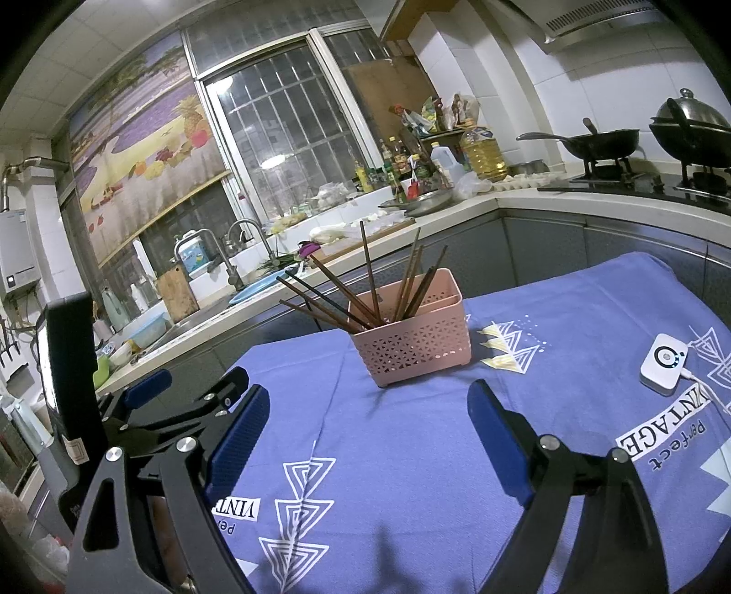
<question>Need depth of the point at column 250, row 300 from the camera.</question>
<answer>85.7 cm</answer>
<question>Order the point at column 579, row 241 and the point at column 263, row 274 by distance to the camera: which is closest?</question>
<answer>The point at column 579, row 241</answer>
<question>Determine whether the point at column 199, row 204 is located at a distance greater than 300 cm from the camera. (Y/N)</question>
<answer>N</answer>
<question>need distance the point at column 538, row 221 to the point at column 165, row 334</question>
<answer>163.3 cm</answer>
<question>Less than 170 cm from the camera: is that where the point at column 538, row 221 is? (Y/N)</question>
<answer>Y</answer>
